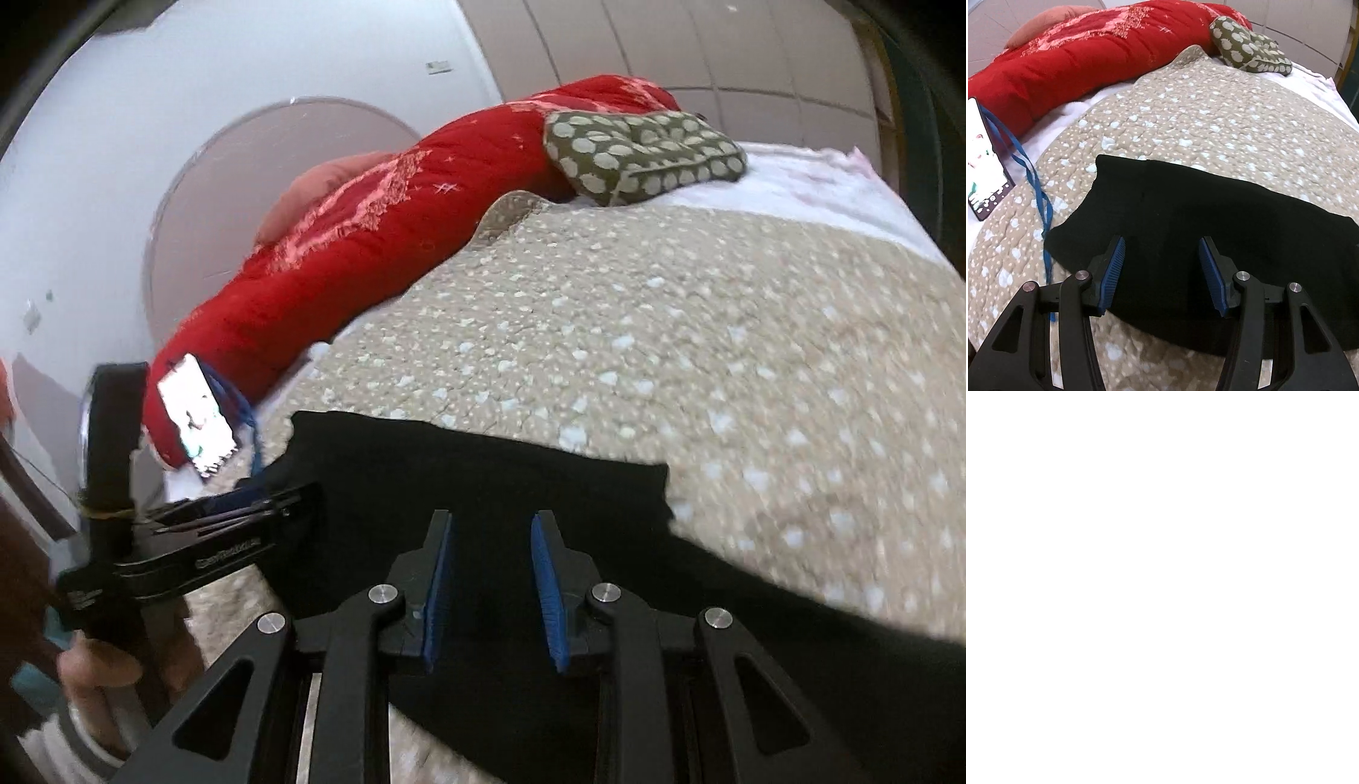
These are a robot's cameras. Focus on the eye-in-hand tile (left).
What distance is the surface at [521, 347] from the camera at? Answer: Around 30.2 centimeters
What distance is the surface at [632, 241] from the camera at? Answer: Around 35.8 centimeters
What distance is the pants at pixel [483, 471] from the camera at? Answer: Around 19.6 centimeters
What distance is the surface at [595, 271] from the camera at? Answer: Around 34.4 centimeters
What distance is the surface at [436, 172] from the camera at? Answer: Around 49.3 centimeters
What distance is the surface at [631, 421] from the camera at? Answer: Around 21.2 centimeters
